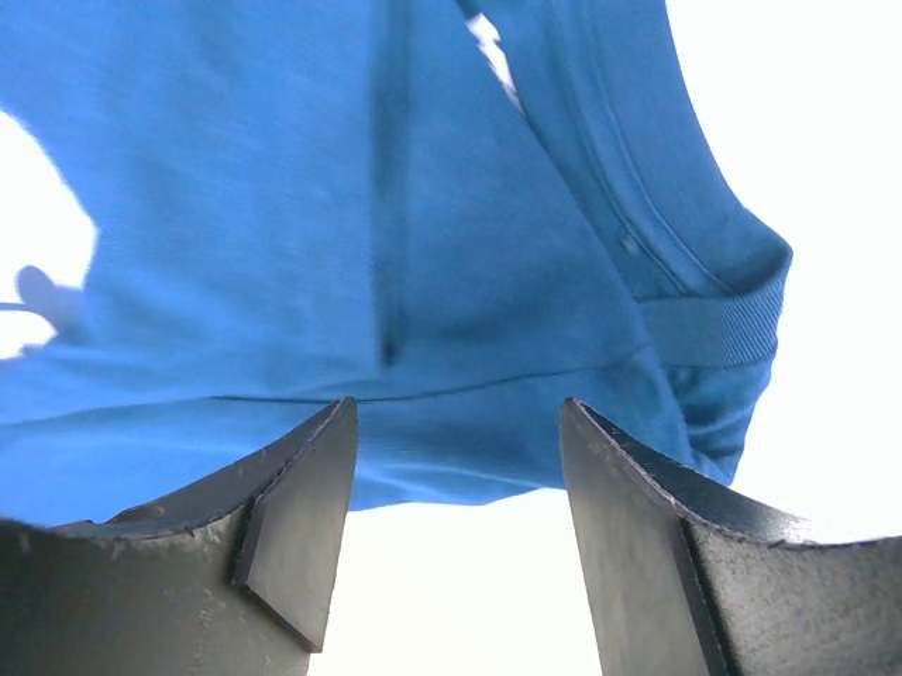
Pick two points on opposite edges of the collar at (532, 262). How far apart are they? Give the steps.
Actual span ~ 21.0 cm
Edges: (92, 262), (791, 262)
Apparent span = 791 - 92 = 699 px
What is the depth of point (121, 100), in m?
0.151
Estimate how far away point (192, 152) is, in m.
0.156
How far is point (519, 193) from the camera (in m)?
0.152
